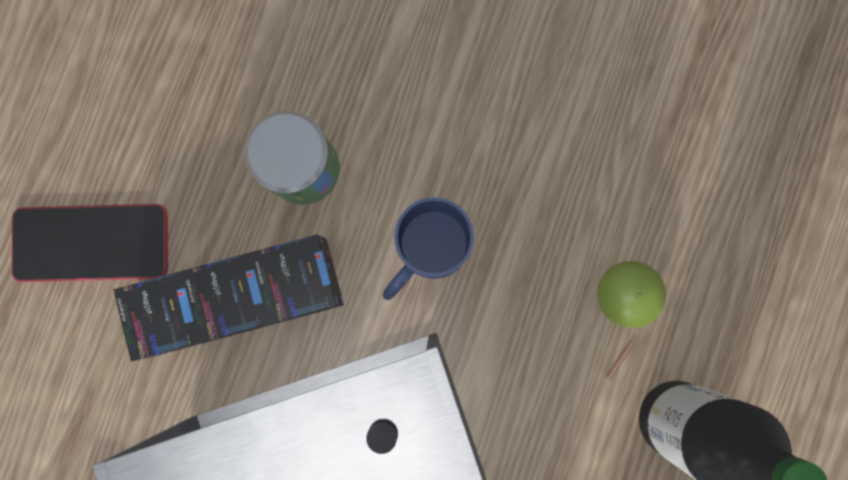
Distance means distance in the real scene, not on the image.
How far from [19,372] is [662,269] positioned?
651 millimetres

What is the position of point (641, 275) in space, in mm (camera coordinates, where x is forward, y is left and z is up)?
(819, -203, -33)

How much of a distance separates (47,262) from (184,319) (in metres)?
0.176

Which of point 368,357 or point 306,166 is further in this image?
point 368,357

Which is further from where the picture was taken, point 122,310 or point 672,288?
point 672,288

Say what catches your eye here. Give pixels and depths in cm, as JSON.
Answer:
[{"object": "cap", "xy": [382, 436], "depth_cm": 59.9}, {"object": "mug", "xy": [430, 241], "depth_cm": 87.6}]

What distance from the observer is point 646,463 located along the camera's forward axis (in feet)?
2.832

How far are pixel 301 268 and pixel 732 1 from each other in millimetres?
511

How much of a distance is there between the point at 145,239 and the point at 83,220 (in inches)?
2.58

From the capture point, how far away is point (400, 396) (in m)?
0.622

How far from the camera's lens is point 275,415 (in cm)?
62.3

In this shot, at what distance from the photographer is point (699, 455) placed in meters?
0.674

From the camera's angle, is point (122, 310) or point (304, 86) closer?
point (122, 310)

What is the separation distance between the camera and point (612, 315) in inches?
32.64

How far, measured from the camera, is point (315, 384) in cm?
86.4

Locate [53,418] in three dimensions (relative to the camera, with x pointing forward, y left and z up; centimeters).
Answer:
(87.4, 36.9, -17.8)

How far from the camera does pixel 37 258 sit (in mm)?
876

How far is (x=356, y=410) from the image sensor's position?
0.622 meters
